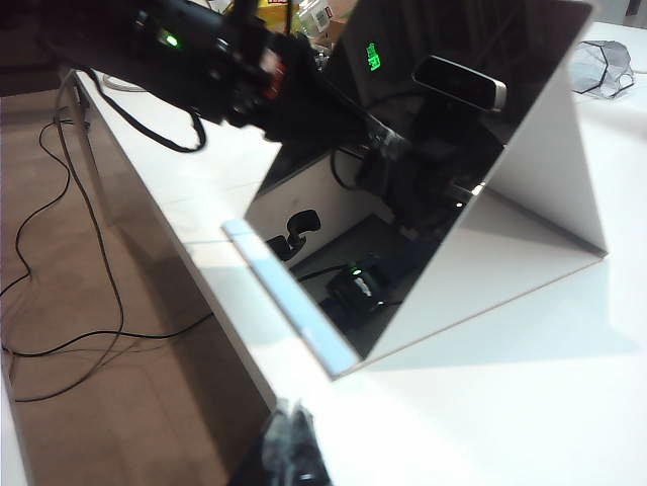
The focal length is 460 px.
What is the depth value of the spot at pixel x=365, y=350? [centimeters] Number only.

28.8

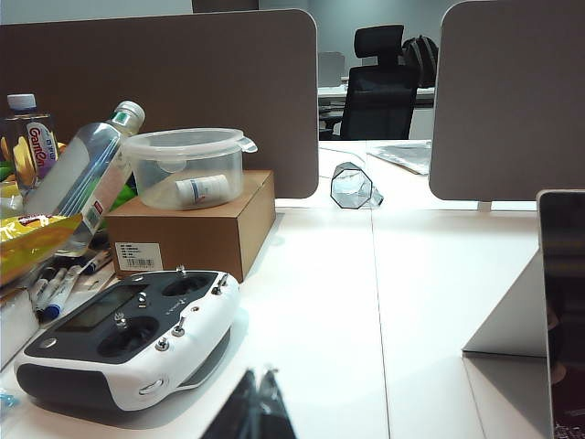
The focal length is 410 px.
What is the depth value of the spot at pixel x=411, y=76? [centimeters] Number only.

274.5

